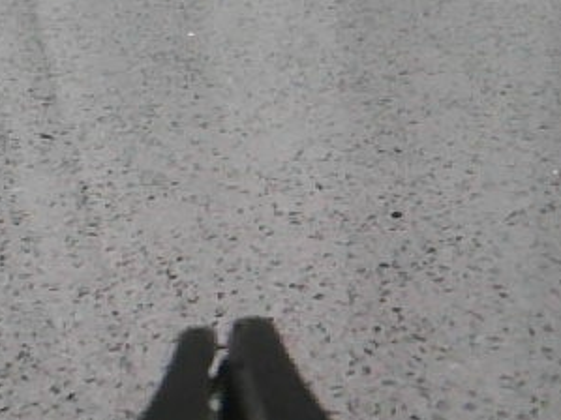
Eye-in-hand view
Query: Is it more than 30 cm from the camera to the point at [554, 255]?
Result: No.
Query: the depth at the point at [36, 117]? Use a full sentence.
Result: The point at [36, 117] sits 32.9 cm from the camera.
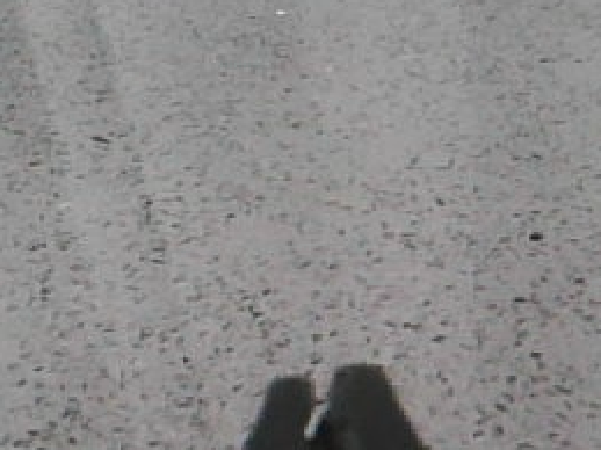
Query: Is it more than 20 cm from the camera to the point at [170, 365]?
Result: Yes.
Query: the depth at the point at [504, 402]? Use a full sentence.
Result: The point at [504, 402] sits 22.3 cm from the camera.
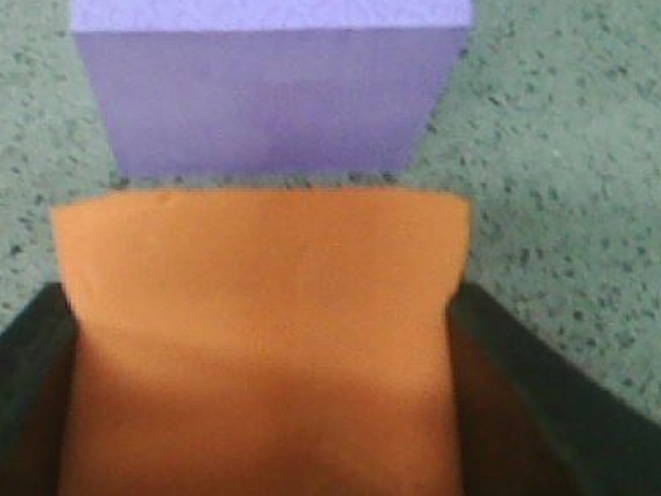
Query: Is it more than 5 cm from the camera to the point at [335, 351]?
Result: Yes.
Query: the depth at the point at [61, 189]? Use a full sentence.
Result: The point at [61, 189] sits 17.3 cm from the camera.
